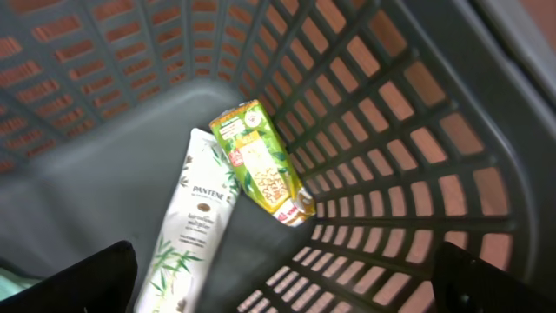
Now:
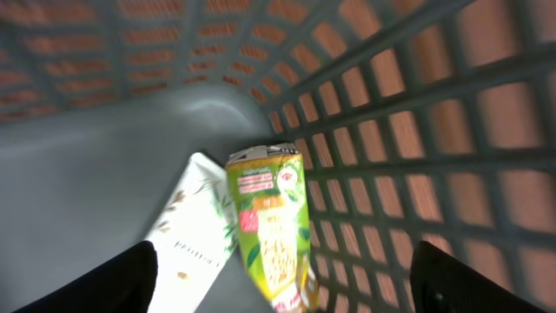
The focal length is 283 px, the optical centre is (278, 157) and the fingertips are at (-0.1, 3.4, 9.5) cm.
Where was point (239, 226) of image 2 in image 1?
[231, 162]
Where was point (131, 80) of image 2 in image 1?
[134, 89]
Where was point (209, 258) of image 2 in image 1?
[220, 193]
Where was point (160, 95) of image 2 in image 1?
[157, 97]
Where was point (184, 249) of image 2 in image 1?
[200, 191]
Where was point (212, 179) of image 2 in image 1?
[210, 144]
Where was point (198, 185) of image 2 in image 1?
[200, 149]
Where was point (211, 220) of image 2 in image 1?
[215, 169]
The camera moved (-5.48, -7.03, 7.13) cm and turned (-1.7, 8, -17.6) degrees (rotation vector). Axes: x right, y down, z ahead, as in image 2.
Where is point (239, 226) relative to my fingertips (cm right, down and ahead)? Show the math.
Match in image 1: (231, 162)
Lens distortion: small
Corrected for the turn = (231, 162) rotated by (1.7, -8, 17.6) degrees = (192, 133)
Disparity in y = 133 - 226 = -93 px
Pixels from centre = 133 - 157 = -24 px
Depth = (focal length * move down - pixels from centre * move ahead) / disparity = (283 * (-7.03) - (-24) * 7.13) / (-93) = (-1989.49 - (-171.12)) / (-93) = -1818.37 / (-93) = 19.6 cm
Right of the camera = (x - centre x) * depth / focal length = (239 - 278) * 19.6 / 283 = -2.7 cm
Down from the camera = (y - centre y) * depth / focal length = (226 - 157) * 19.6 / 283 = 4.8 cm
Offset = (right, down, depth) - fingertips = (-2.7, 4.8, 19.6) - (-0.1, 3.4, 9.5) = (-2.6, 1.4, 10.1) cm
Between the fingers? no
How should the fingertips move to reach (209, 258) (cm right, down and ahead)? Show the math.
Match in image 1: (220, 193)
Lens distortion: small
Corrected for the turn = (220, 193) rotated by (1.7, -8, 17.6) degrees = (171, 160)
Disparity in y = 160 - 258 = -98 px
Pixels from centre = 160 - 157 = 3 px
Depth = (focal length * move down - pixels from centre * move ahead) / disparity = (283 * (-7.03) - 3 * 7.13) / (-98) = (-1989.49 - 21.39) / (-98) = -2010.88 / (-98) = 20.5 cm
Right of the camera = (x - centre x) * depth / focal length = (209 - 278) * 20.5 / 283 = -5.0 cm
Down from the camera = (y - centre y) * depth / focal length = (258 - 157) * 20.5 / 283 = 7.3 cm
Offset = (right, down, depth) - fingertips = (-5.0, 7.3, 20.5) - (-0.1, 3.4, 9.5) = (-4.9, 3.9, 11.0) cm
Between the fingers? no
